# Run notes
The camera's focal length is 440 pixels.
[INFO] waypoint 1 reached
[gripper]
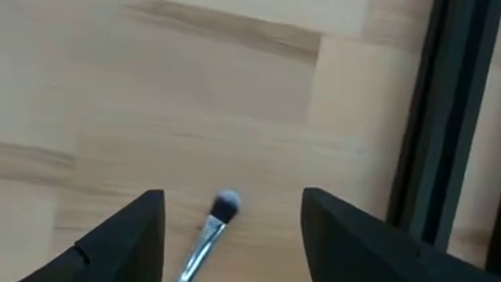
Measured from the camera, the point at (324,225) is 10 cm away.
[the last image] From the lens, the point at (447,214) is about 21 cm away.
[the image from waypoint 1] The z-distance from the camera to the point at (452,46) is 20 cm.
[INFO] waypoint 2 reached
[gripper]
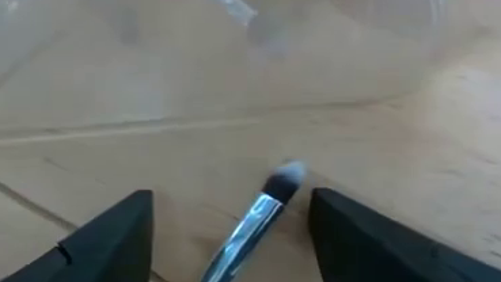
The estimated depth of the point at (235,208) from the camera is 11 cm.
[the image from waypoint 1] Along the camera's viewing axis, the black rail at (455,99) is 20 cm out.
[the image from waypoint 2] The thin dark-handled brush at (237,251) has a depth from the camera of 11 cm.
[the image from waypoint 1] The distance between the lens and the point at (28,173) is 19 cm.
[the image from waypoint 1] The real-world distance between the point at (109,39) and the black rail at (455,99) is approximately 15 cm.
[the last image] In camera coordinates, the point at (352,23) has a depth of 13 cm.
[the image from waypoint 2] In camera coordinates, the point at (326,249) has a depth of 10 cm.
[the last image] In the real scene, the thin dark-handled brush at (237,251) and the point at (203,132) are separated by 3 cm, point to point.
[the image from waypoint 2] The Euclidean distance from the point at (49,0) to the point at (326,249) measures 10 cm.
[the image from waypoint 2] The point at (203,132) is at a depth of 12 cm.
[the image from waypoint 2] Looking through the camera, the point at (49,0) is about 12 cm away.
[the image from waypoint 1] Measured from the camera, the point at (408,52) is 22 cm away.
